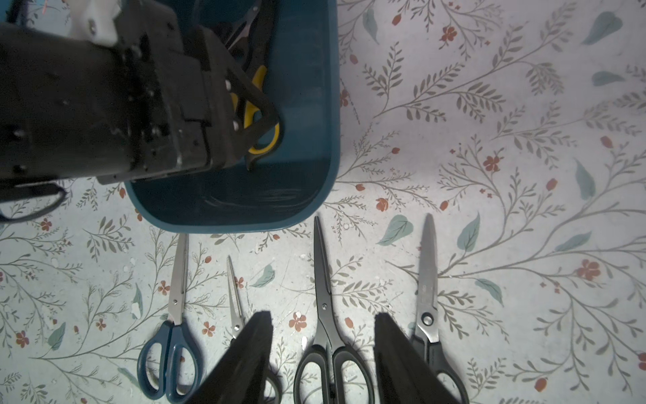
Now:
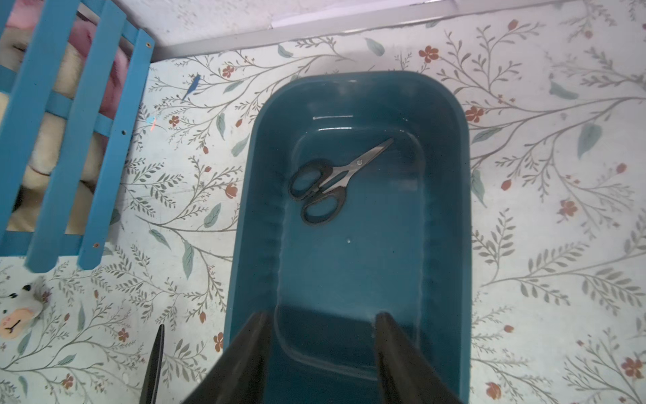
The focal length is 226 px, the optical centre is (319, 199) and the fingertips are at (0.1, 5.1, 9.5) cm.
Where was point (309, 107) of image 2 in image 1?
out of view
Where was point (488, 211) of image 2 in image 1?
[380, 47]
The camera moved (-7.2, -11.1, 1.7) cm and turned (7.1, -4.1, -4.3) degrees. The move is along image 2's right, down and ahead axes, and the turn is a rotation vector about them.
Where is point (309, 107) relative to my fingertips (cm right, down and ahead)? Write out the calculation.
In image 1: out of view, so can't triangulate
Depth ≈ 22.5 cm
Right of the camera ≈ -1.0 cm
Down from the camera ≈ -8.5 cm
Offset = (right, down, depth) − fingertips = (-1.0, -8.5, 22.5) − (0.1, 5.1, 9.5) = (-1.1, -13.6, 13.0) cm
Between the fingers? no
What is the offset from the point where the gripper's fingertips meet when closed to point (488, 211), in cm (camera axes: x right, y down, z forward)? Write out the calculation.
In image 1: (380, 47)
Lens distortion: small, but non-square pixels can throw off triangulation
Depth ≈ 20.4 cm
Right of the camera = (x − centre x) × depth / focal length = (488 − 319) × 20.4 / 226 = 15.3 cm
Down from the camera = (y − centre y) × depth / focal length = (211 − 199) × 20.4 / 226 = 1.1 cm
Offset = (right, down, depth) − fingertips = (15.3, 1.1, 20.4) − (0.1, 5.1, 9.5) = (15.2, -4.0, 10.9) cm
Between the fingers? no
